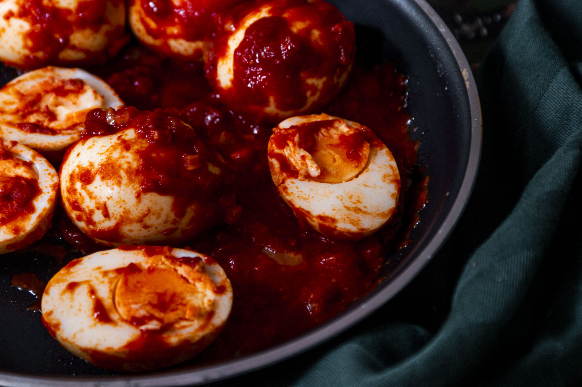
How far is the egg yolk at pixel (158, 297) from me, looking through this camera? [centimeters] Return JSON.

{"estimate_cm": 20.3}

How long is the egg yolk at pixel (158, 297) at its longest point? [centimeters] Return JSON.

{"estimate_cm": 2.8}

